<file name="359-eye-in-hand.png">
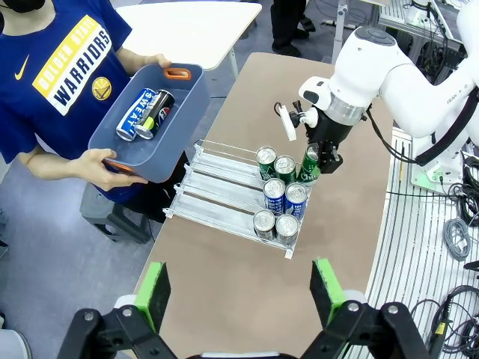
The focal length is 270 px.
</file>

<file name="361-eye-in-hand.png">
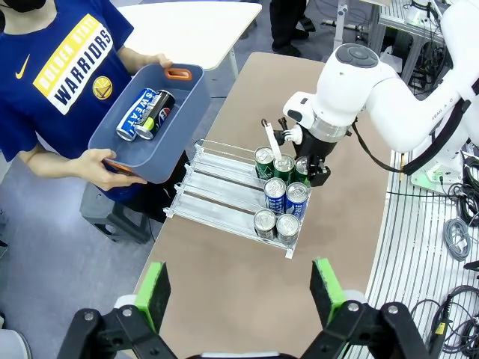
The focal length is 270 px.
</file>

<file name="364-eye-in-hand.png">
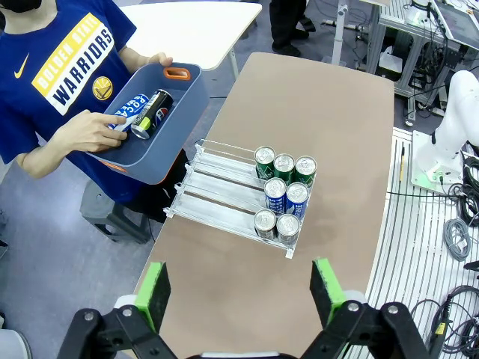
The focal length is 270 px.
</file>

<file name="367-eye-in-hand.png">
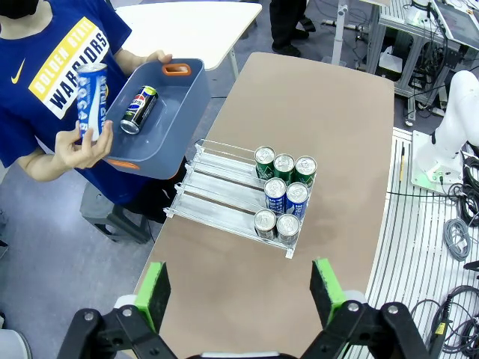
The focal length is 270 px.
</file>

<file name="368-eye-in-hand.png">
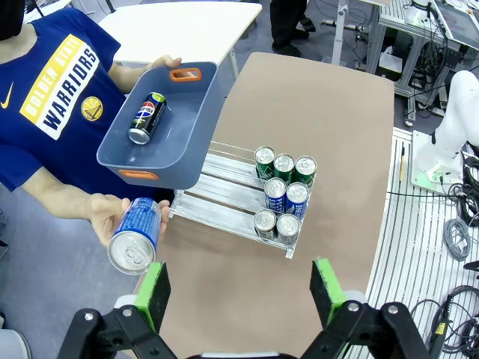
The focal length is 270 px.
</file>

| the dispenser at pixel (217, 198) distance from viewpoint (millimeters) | 773 |
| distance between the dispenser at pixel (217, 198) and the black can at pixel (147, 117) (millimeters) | 318 |
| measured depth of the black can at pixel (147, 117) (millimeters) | 561 |
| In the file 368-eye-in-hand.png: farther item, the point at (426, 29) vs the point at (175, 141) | point at (426, 29) |
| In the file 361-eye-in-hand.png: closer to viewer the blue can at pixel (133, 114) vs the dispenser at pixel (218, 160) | blue can |
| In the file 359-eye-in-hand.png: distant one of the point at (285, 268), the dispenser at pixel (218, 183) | dispenser at pixel (218, 183) |
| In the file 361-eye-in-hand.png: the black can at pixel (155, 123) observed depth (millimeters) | 586 |
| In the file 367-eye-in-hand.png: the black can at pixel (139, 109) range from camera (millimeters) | 583 |
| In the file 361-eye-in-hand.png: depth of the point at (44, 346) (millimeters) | 1383 |
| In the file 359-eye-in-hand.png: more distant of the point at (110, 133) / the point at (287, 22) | point at (287, 22) |
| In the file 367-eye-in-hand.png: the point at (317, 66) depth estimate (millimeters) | 963 |
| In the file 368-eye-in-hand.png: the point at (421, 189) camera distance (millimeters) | 834 |
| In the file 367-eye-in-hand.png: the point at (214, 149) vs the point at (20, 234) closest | point at (214, 149) |
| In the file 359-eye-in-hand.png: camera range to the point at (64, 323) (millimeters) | 1471 |
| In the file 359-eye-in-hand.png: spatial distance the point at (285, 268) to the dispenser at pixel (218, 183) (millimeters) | 312 |
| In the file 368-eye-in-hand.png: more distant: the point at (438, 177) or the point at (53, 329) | point at (53, 329) |
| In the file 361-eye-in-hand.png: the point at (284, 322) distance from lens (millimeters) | 613 |
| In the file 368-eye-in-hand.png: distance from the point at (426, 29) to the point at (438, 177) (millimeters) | 1123 |
